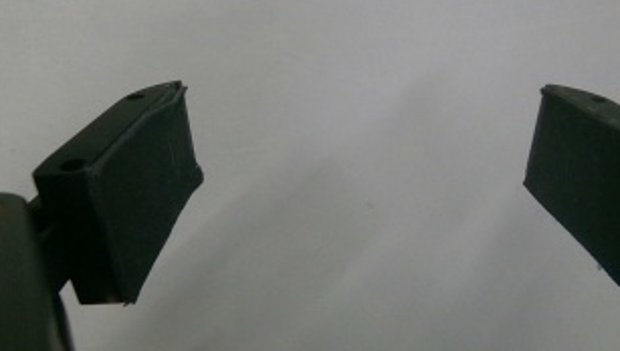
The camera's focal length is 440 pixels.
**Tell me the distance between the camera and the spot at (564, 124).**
0.089 m

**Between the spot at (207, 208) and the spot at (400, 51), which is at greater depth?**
the spot at (400, 51)

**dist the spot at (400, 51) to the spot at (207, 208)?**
0.086 m

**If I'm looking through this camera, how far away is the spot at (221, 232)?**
0.132 m

